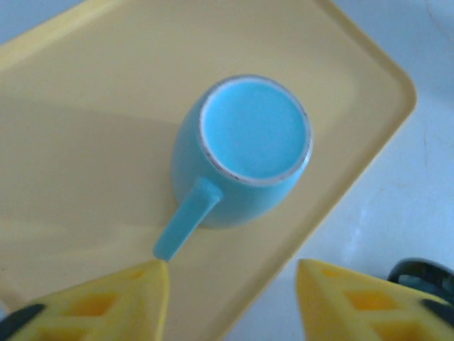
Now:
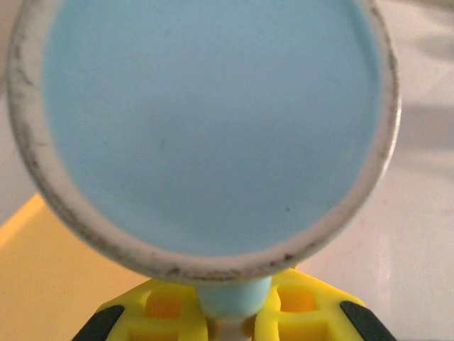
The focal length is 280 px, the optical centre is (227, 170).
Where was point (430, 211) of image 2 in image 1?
out of view
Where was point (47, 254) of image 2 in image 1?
[78, 88]
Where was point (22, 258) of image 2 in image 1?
[47, 82]
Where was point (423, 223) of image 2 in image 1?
out of view
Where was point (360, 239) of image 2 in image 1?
[422, 176]
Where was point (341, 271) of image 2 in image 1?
[395, 200]
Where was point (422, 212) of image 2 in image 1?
out of view
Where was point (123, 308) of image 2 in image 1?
on the gripper
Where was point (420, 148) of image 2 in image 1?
out of view
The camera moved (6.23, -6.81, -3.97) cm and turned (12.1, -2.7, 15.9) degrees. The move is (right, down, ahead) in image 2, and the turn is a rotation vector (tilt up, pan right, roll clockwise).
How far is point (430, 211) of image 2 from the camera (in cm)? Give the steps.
Match in image 1: out of view, so can't triangulate
Estimated depth ≈ 32.2 cm
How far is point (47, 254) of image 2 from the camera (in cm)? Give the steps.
Match in image 1: (78, 88)
Lens distortion: small
With the camera's turn undone = (78, 88) rotated by (-12.1, 2.7, -15.9) degrees = (90, 189)
Shift in y = 189 − 254 = -65 px
Pixels from centre = 189 − 170 = 19 px
Depth = (focal length × move down − pixels from centre × move ahead) / shift = (280 × (-6.81) − 19 × (-3.97)) / (-65) = (-1906.8 − (-75.43)) / (-65) = -1831.37 / (-65) = 28.2 cm
